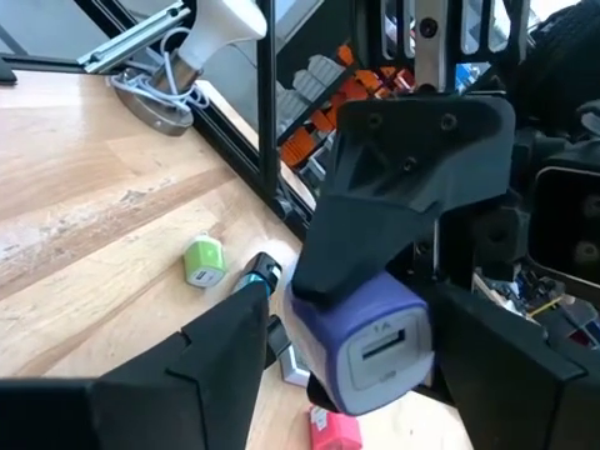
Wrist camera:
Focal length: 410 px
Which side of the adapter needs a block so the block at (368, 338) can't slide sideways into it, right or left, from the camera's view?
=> Right
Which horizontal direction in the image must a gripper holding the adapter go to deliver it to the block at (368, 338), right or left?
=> Right
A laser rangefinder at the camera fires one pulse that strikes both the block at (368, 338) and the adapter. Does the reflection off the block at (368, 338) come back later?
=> No
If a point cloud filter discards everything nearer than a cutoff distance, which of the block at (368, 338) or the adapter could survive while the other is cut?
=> The adapter
